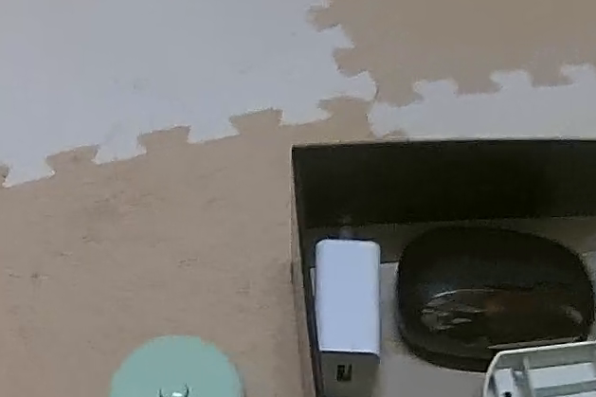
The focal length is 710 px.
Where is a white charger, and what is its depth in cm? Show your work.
Position in the image: (349, 335)
Edges: (316, 320), (379, 320)
Size in pixels = 379 − 316 = 63 px
Physical size ≈ 2.1 cm
Depth = focal length × physical size / size in pixels = 710 × 2.1 / 63 = 23.7 cm
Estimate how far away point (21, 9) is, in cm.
39.8
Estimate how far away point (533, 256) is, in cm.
27.0
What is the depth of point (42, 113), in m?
0.340
